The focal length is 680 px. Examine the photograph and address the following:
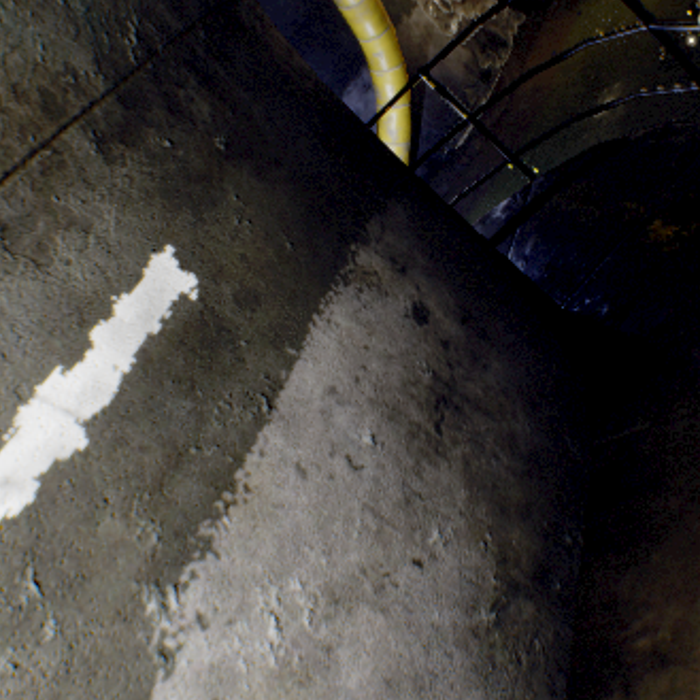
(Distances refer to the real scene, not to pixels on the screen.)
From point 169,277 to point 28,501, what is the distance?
650 millimetres

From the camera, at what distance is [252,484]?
77.0 inches

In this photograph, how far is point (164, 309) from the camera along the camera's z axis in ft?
6.38

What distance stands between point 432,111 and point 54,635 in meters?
8.17

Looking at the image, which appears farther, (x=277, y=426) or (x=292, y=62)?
(x=292, y=62)

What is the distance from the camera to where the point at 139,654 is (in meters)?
1.70

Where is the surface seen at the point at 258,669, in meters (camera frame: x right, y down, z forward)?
(-0.20, 0.75, 1.83)

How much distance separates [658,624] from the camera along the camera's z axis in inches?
85.6

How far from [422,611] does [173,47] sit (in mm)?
1914

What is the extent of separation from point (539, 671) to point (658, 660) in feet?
1.27

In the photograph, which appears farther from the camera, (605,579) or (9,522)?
(605,579)

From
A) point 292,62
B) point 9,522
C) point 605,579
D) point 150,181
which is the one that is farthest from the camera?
point 292,62

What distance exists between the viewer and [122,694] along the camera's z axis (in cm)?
166

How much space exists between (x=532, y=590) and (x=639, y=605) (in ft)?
1.14

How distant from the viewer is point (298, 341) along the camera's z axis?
7.16ft

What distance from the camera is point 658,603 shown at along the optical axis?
7.26ft

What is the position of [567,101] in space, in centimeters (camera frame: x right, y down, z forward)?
(281, -322, 812)

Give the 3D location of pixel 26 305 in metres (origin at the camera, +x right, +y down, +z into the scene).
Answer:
(-0.75, -0.12, 1.72)

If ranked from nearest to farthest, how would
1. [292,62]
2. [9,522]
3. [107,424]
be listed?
[9,522], [107,424], [292,62]

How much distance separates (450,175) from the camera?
8735mm

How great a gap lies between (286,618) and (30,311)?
991 millimetres

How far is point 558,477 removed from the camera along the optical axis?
268 cm

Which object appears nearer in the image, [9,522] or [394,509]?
[9,522]
